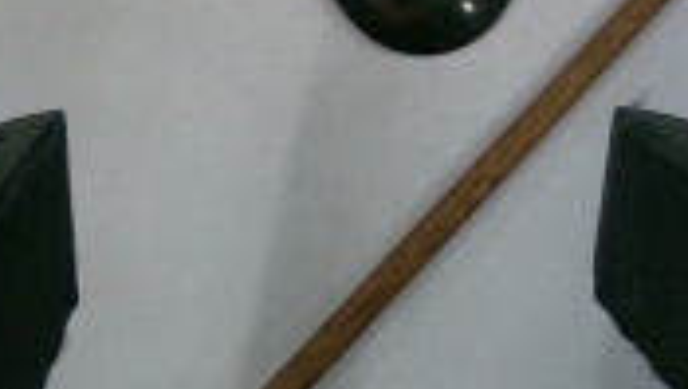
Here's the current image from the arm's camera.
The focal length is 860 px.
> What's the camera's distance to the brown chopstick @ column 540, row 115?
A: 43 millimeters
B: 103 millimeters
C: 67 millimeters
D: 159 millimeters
D
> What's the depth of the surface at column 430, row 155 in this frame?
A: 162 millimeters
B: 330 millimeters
A
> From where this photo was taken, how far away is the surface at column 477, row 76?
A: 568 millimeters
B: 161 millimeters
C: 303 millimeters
B
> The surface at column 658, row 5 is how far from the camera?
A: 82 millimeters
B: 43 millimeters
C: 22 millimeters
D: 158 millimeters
D
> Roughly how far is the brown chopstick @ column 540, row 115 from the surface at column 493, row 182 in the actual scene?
15 millimeters
